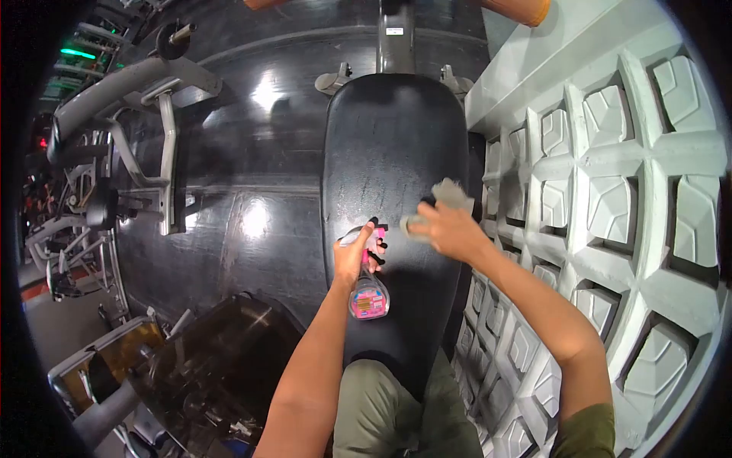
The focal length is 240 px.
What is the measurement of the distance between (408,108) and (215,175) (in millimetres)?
1079

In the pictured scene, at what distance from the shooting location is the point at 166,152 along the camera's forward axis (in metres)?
0.895

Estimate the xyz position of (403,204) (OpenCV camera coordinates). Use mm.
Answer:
(52, -52, 456)

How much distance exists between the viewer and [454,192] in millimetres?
431

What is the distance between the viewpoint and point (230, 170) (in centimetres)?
99.3

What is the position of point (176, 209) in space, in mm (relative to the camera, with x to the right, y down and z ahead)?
(-1201, -128, 1025)

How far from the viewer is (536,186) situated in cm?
53.9

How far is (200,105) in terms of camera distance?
0.946m

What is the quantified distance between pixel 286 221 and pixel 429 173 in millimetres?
767

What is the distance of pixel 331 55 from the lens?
0.909 meters

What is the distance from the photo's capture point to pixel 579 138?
331 mm

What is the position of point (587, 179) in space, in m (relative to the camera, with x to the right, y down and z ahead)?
(0.431, -0.104, 0.328)

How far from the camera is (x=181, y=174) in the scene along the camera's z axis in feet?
3.254

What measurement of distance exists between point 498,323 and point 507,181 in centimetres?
49.7

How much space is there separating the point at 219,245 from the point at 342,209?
965 millimetres

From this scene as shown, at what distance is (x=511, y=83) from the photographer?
46.8cm

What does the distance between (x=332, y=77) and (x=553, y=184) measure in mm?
943

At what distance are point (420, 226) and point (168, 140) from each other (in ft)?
4.789
